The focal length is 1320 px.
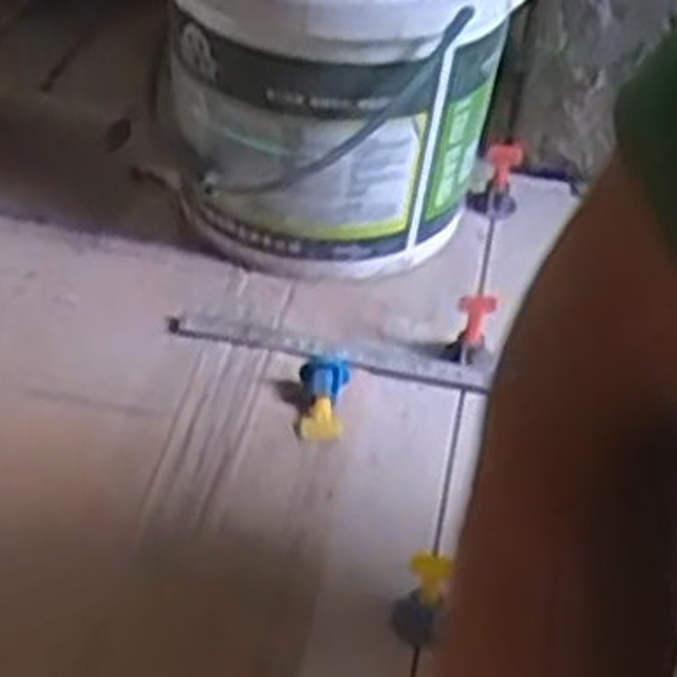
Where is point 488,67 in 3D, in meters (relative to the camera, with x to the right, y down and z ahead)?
(0.094, -0.170, 0.860)

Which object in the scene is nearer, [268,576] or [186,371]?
[268,576]

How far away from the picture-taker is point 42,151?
973 millimetres

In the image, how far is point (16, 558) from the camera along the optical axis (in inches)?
27.90

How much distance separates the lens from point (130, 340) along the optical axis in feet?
2.80

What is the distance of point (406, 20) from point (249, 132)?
0.429ft

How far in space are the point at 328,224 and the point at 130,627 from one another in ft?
1.01

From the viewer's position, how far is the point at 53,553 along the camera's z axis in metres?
0.72

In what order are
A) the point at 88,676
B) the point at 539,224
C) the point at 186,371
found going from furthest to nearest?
the point at 539,224 → the point at 186,371 → the point at 88,676

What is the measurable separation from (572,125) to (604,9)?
94 millimetres

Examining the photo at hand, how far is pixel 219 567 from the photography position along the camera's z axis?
2.403 feet

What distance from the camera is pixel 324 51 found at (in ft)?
2.57

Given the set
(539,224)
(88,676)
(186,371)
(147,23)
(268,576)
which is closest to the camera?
(88,676)

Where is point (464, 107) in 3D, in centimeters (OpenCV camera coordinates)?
(7.9, -14.6, 86.2)

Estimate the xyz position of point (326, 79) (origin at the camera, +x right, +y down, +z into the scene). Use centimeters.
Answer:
(-0.8, -15.3, 80.0)

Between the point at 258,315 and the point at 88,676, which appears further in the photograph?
the point at 258,315

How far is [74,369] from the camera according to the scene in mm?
830

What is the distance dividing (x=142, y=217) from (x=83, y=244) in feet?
0.17

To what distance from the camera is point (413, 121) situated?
0.84 meters

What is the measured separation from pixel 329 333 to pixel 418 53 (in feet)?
0.61

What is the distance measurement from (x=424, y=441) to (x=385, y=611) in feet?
0.45

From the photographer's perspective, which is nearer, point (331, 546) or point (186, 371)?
point (331, 546)

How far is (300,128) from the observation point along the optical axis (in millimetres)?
823
